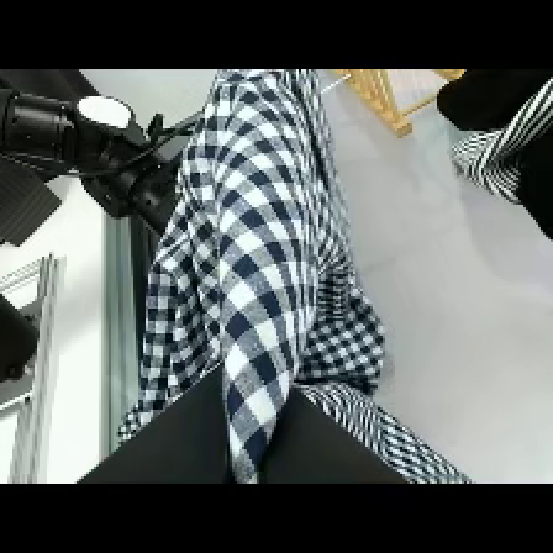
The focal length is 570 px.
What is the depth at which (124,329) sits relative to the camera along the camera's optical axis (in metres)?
0.747

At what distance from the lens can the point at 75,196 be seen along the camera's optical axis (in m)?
1.136

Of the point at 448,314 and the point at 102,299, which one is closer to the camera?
the point at 448,314

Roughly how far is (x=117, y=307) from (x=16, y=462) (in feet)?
0.816

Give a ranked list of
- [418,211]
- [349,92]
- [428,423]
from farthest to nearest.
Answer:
[349,92]
[418,211]
[428,423]

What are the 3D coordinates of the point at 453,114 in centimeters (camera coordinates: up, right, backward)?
(23.8, 26.3, -70.3)

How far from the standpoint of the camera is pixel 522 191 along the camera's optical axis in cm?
56.1

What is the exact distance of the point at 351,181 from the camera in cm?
76.1

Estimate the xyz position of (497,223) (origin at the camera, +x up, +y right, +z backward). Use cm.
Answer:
(8.7, 26.8, -59.1)

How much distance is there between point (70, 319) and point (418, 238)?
1.598ft

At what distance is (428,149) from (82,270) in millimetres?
542

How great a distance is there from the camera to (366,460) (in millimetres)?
111

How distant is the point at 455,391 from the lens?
47.6 centimetres

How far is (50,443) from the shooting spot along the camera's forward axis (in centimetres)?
63.9

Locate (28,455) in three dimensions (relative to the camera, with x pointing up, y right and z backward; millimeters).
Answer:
(-164, -234, -625)

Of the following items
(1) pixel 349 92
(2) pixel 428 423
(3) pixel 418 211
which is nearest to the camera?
(2) pixel 428 423

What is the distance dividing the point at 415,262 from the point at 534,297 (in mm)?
127

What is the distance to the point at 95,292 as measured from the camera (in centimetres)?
83.4

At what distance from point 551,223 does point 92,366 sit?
0.529 meters

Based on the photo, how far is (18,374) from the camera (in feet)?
2.389

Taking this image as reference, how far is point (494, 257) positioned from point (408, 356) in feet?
0.465

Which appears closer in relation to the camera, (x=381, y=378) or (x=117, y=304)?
(x=381, y=378)
